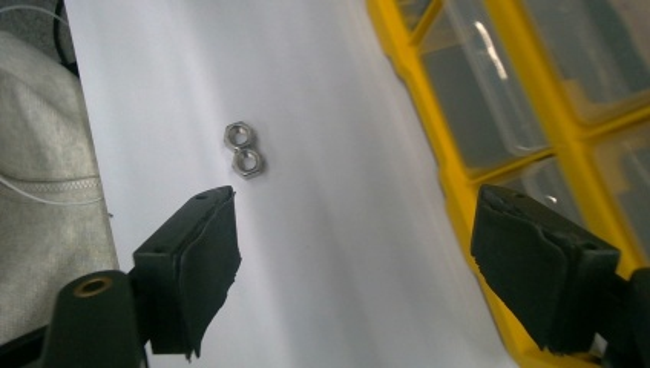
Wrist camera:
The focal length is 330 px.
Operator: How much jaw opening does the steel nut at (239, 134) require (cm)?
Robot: Roughly 2 cm
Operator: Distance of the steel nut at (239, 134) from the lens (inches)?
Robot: Roughly 10 in
